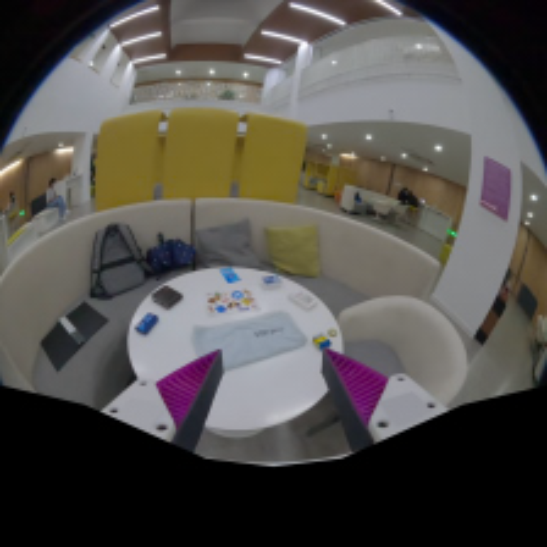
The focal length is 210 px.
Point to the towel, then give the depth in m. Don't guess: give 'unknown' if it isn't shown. (255, 340), 0.703 m
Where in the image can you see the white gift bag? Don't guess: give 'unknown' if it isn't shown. unknown
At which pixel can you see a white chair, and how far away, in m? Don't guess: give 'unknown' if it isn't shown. (404, 338), 0.947 m
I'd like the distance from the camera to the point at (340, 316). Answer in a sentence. It's about 1.005 m away.
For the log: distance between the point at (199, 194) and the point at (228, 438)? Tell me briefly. 1.716 m or so.
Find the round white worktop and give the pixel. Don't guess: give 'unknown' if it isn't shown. (245, 367)
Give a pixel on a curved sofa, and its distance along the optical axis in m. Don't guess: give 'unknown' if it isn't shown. (181, 220), 1.499 m
